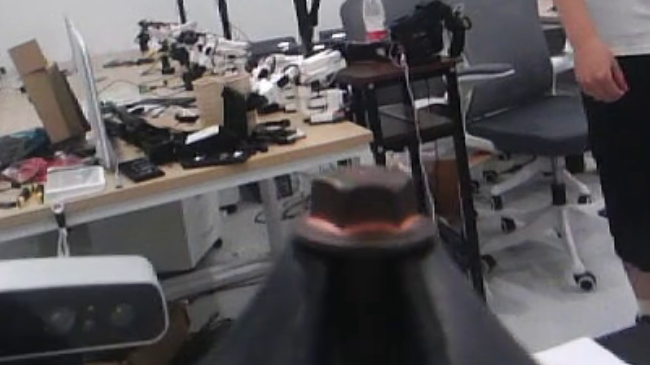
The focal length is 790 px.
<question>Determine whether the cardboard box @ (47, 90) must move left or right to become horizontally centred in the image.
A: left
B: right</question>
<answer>B</answer>
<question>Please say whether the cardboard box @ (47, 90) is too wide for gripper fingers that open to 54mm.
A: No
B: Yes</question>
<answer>B</answer>
